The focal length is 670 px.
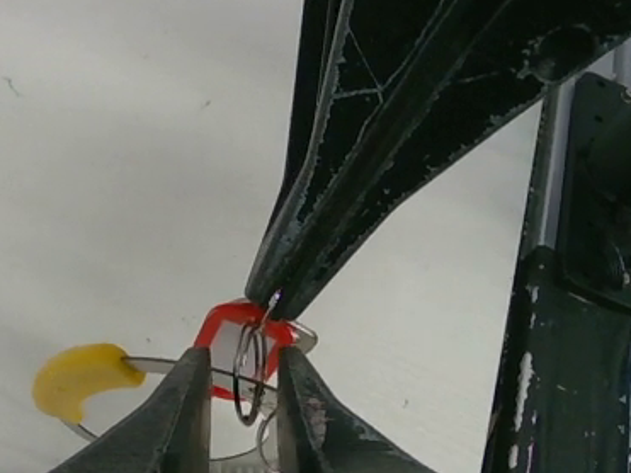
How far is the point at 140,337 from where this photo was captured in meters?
0.304

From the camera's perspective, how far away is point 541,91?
0.105 metres

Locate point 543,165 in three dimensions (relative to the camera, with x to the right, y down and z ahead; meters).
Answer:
(0.148, -0.046, 0.455)

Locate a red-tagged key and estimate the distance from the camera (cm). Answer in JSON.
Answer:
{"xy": [240, 322], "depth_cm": 15.0}

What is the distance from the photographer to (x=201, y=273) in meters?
0.333

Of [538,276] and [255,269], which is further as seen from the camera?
[538,276]

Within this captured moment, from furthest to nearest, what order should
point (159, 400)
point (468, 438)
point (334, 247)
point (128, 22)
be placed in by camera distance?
point (128, 22)
point (468, 438)
point (334, 247)
point (159, 400)

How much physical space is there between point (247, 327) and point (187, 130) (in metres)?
0.252

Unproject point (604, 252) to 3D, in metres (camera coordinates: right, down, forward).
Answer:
(0.172, 0.010, 0.414)

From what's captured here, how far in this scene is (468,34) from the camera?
10.2 cm

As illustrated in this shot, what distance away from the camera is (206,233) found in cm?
34.7

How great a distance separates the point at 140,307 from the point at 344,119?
0.731 ft

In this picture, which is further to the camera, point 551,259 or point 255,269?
point 551,259

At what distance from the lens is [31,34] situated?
1.268 feet

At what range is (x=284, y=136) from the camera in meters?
0.401

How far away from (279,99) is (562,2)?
33.1cm

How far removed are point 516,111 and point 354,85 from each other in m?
0.026

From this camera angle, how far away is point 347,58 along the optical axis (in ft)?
0.360
